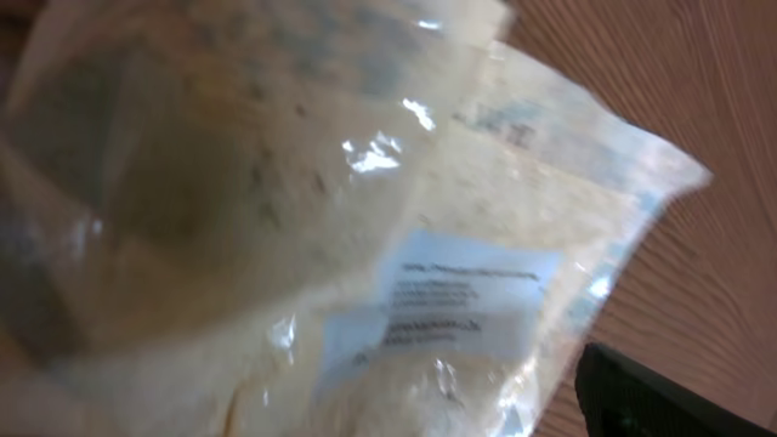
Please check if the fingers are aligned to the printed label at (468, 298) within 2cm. nope
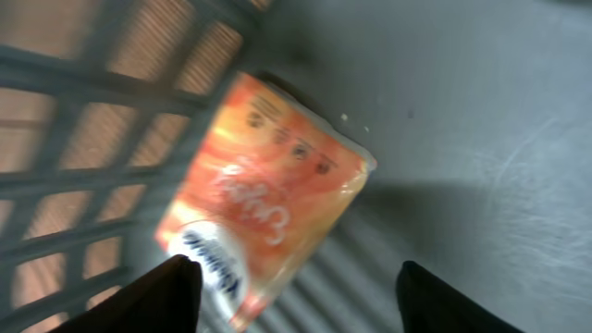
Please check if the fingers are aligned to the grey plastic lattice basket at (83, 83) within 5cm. nope
